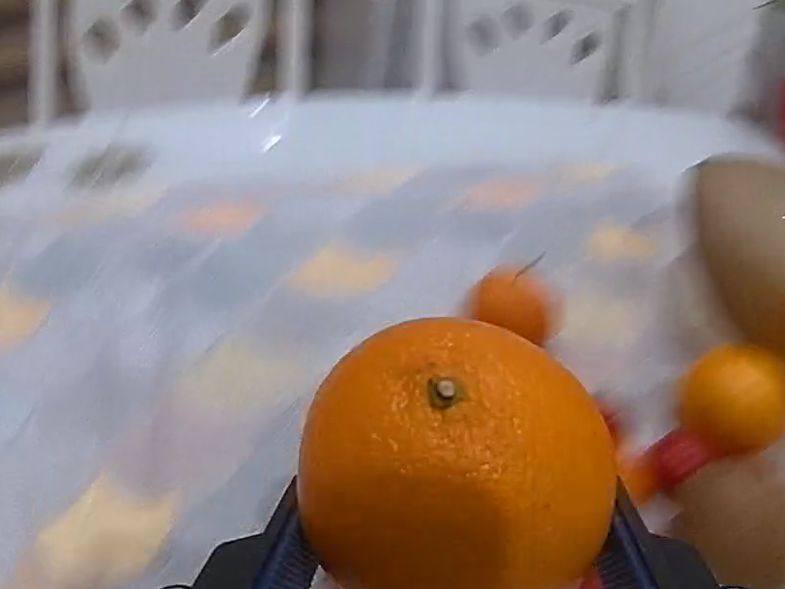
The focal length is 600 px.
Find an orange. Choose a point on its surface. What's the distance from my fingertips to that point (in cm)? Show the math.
Where the fingertips would meet: pixel (453, 495), depth ≈ 13.1 cm
Orange: pixel (455, 459), depth ≈ 8.1 cm
Forward = object depth - fingertip depth = 8.1 - 13.1 = -5.0 cm
Right of the fingertips ≈ 0.0 cm
Down from the fingertips ≈ -1.8 cm
Total distance = √(forward² + right² + down²) = √((-5.0)² + 0.0² + (-1.8)²) = 5.3 cm
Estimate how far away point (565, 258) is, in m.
0.366
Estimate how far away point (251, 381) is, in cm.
25.1
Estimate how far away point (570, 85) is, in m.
0.841
